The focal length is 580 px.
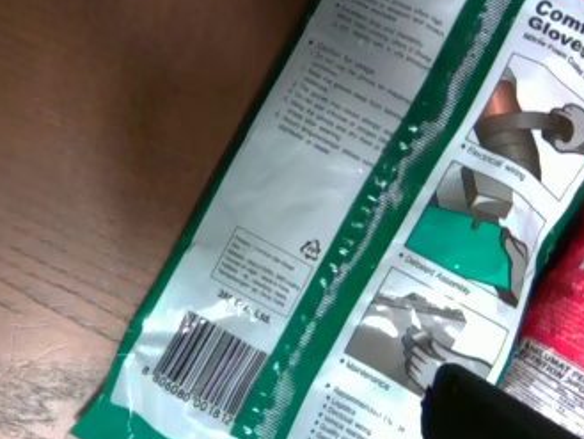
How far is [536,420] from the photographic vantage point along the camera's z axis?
0.081m

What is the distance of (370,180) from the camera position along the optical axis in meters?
0.236

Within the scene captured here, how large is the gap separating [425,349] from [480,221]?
0.054 meters

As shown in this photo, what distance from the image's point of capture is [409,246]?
23.7cm

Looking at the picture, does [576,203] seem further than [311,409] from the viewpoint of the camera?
Yes

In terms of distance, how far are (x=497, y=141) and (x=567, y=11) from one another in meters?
0.059

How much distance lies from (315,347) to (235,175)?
7.4cm

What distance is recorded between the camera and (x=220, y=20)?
0.236m

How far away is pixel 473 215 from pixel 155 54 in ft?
0.464

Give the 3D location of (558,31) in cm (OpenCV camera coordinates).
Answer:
(10.2, -7.4, 24.4)

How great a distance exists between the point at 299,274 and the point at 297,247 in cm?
1.0

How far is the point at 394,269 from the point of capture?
0.237m

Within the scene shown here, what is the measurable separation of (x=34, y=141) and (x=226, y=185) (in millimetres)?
81

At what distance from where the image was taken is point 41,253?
222mm

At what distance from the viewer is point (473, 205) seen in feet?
0.783

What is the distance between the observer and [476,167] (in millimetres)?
238

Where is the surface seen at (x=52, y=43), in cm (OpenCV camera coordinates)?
(-9.8, -7.2, 22.1)

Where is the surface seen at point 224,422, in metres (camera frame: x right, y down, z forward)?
(-0.027, 0.079, 0.226)

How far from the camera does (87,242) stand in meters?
0.226

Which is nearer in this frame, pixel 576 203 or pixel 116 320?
pixel 116 320
